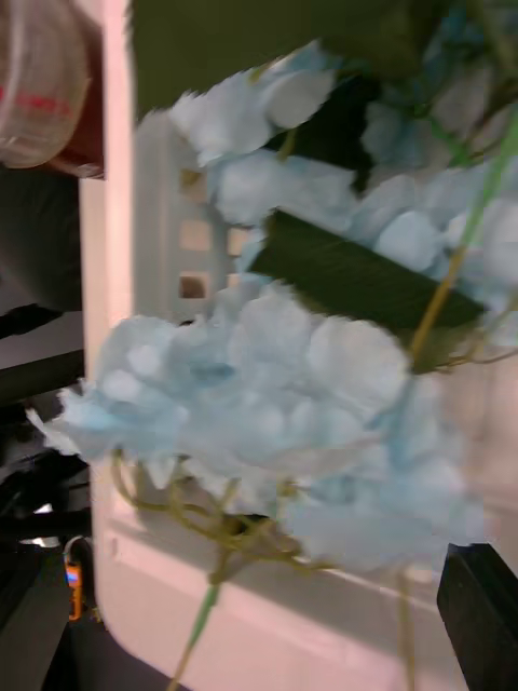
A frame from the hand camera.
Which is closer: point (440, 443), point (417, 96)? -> Between point (440, 443) and point (417, 96), the one closer to the camera is point (440, 443).
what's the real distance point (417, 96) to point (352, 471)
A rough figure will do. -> Taking depth into account, point (417, 96) and point (352, 471) are 18 centimeters apart.
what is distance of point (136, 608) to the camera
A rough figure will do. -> The range from the camera to point (136, 608) is 39 centimeters.
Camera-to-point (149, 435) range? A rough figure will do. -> The estimated depth of point (149, 435) from the camera is 14 centimeters.
